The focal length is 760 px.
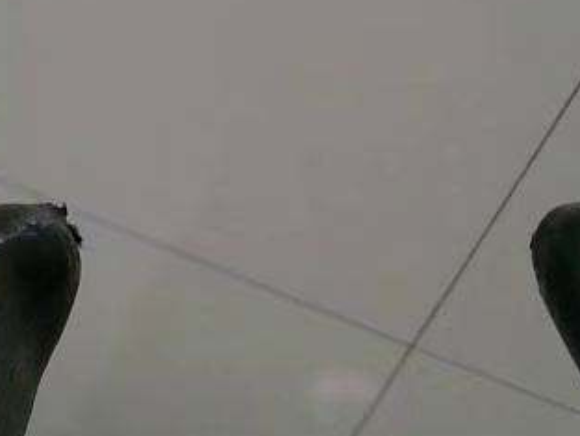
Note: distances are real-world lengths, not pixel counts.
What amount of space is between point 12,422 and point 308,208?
2.483 ft

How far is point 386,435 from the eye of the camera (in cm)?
103.8

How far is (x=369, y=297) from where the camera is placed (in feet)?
2.901

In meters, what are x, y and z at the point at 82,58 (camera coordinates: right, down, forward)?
(-0.226, -0.173, 0.802)

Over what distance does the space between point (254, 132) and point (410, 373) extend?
13.99 inches

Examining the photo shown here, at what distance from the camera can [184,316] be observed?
98.0 cm

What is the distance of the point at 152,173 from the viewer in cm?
85.8

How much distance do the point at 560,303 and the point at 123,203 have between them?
0.823 m

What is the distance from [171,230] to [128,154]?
106 millimetres

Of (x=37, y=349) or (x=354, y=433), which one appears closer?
(x=37, y=349)

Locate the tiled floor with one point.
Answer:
(264, 39)

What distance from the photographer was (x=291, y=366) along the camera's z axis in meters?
0.990

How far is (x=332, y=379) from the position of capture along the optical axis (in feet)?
3.236

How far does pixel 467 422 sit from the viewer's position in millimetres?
968

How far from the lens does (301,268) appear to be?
88.5cm

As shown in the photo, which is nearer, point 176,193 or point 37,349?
point 37,349

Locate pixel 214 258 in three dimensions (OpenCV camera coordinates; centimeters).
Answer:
(-9.1, 4.8, 90.5)
